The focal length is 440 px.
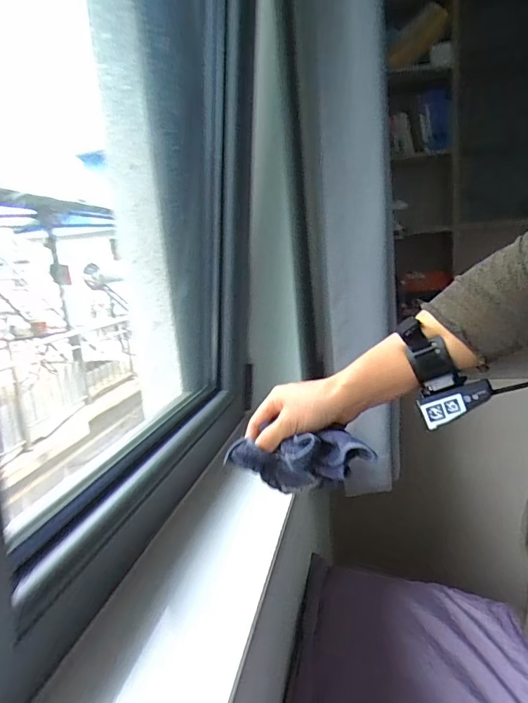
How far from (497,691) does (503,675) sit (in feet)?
0.09

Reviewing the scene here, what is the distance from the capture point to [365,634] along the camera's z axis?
677 mm

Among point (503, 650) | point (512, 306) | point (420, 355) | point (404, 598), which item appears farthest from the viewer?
point (404, 598)

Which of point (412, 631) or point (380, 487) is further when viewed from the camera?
point (380, 487)

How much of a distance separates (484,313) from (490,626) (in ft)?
1.88

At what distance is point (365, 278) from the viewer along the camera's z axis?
0.88m

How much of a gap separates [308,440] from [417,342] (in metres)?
0.14

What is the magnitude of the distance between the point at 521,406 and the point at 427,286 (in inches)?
54.58

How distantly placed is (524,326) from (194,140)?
54.2cm

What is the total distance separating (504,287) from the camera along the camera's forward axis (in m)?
0.37

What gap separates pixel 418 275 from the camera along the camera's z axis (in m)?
2.25

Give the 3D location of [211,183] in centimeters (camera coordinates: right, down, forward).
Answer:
(-8.5, -27.3, 71.1)

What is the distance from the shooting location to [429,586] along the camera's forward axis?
0.77 metres

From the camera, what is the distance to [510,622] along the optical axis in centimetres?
68.3

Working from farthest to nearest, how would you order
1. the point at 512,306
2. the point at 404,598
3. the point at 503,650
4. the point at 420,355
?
the point at 404,598
the point at 503,650
the point at 420,355
the point at 512,306

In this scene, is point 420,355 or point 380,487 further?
point 380,487

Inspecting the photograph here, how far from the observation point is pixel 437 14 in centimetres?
178.0

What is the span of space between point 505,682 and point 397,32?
2.07m

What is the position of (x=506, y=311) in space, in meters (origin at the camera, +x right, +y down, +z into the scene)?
(0.205, -0.034, 0.371)

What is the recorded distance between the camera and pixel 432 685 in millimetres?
611

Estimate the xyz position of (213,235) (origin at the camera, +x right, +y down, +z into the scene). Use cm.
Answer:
(-8.7, -20.0, 75.3)

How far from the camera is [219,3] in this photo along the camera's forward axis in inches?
24.56

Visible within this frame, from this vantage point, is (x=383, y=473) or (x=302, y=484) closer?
(x=302, y=484)
